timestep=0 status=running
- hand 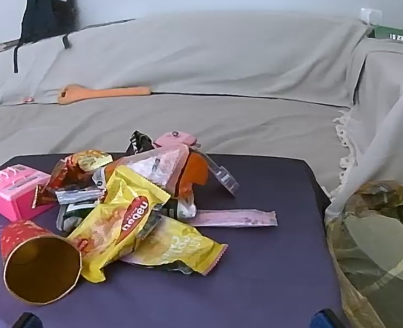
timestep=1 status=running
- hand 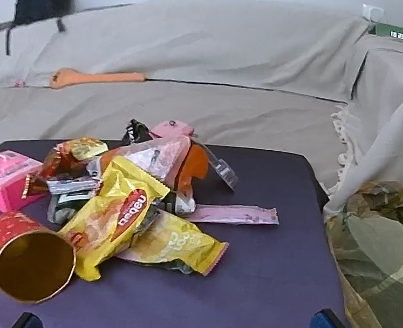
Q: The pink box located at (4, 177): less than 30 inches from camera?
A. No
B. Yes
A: B.
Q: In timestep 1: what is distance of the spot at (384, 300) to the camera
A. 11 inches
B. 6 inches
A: A.
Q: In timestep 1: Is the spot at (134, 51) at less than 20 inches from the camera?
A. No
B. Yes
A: A.
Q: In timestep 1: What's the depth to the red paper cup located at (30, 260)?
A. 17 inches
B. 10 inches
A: B.
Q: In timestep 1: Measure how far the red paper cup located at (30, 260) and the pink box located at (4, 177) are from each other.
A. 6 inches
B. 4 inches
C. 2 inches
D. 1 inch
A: A.
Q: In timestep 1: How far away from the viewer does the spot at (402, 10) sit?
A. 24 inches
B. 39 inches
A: B.
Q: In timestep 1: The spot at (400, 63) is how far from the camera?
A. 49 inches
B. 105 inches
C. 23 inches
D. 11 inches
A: C.
